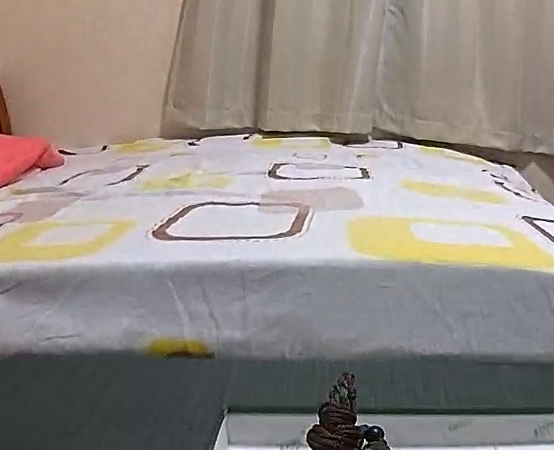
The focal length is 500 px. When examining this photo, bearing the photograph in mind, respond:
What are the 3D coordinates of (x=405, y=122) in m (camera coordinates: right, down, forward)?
(0.467, -0.404, 1.829)

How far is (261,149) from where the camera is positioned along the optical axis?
1560mm

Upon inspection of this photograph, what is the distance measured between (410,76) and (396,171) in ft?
2.46

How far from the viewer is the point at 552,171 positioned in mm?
1851

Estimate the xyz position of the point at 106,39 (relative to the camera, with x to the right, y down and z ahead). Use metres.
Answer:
(-0.730, -0.813, 1.927)

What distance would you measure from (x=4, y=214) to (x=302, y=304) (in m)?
0.72

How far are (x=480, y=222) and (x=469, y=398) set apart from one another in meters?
0.37

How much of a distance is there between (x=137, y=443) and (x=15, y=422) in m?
0.14

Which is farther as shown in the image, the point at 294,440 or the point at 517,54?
the point at 517,54

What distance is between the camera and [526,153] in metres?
1.83

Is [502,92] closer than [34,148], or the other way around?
[34,148]

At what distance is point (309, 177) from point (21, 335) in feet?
2.25

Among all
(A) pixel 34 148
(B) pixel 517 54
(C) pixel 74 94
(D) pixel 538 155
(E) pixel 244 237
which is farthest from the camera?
(C) pixel 74 94

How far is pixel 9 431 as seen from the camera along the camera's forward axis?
1.260ft

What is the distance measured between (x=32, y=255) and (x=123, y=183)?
49.7 cm

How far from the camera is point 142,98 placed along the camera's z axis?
1.98 meters

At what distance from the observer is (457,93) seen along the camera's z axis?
5.763ft

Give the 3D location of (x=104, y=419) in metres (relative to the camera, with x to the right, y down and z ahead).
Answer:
(-0.161, 0.163, 0.406)

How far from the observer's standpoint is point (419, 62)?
5.735ft

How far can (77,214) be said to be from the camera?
0.87m

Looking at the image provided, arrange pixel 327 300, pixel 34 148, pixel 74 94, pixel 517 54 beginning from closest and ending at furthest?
pixel 327 300 → pixel 34 148 → pixel 517 54 → pixel 74 94

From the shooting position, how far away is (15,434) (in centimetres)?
38.1

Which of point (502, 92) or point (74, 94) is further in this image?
point (74, 94)
